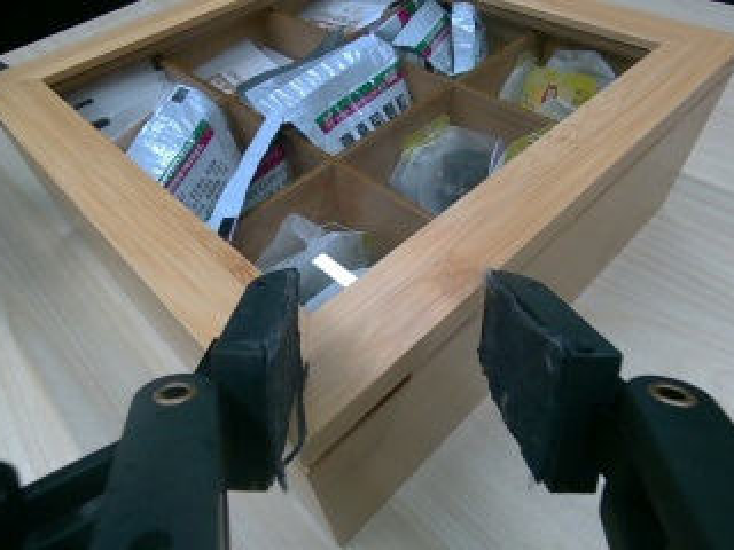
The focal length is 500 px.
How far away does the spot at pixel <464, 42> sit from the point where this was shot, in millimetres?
237 millimetres
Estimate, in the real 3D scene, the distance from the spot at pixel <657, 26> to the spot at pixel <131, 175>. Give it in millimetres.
220 millimetres
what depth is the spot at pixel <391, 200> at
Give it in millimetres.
170 millimetres
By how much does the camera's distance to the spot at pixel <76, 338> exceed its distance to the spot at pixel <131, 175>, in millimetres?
72 millimetres
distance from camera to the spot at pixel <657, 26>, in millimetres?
215 millimetres
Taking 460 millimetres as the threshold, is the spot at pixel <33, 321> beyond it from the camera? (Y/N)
N
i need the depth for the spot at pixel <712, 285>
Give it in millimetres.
229 millimetres
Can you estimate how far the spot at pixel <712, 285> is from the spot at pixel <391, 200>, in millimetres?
162 millimetres
